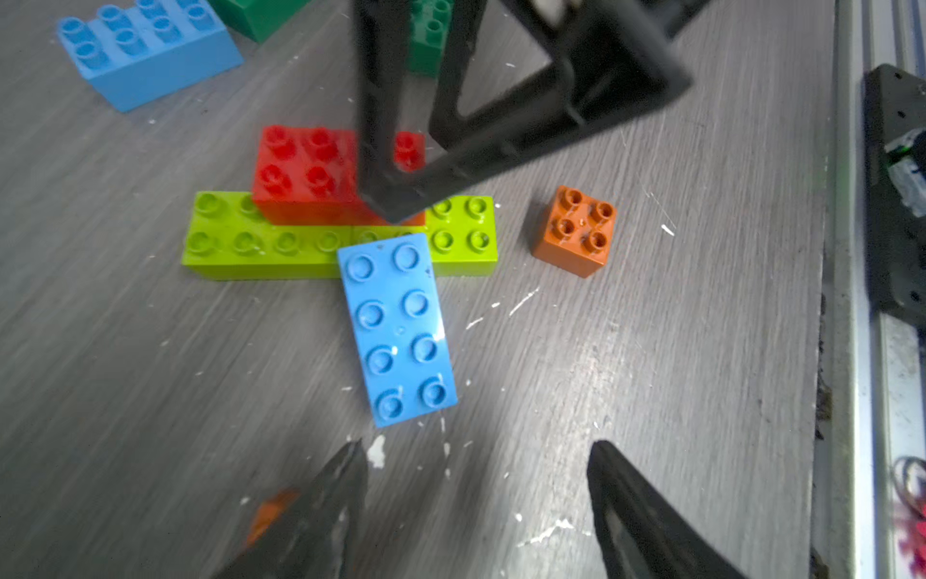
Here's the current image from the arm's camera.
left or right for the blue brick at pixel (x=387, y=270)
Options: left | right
left
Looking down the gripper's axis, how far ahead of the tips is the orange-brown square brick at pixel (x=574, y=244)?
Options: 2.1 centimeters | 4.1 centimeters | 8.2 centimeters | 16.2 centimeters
8.2 centimeters
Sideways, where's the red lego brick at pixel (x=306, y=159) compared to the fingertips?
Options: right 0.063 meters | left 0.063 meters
left 0.063 meters
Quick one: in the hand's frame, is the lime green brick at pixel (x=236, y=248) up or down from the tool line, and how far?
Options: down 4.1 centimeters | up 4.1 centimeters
up 4.1 centimeters
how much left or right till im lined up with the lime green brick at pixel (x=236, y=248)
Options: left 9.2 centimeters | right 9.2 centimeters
left 9.2 centimeters
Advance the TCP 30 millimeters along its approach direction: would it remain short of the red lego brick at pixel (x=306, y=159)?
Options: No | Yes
Yes
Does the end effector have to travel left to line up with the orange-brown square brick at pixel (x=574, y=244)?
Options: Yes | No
No
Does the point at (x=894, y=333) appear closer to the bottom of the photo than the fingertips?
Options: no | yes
no
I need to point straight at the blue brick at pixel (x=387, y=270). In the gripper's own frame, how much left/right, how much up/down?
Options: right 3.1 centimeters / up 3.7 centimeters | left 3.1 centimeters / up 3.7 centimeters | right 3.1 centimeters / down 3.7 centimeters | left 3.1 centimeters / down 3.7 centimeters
left 3.1 centimeters / up 3.7 centimeters
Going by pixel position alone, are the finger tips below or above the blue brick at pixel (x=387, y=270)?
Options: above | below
below
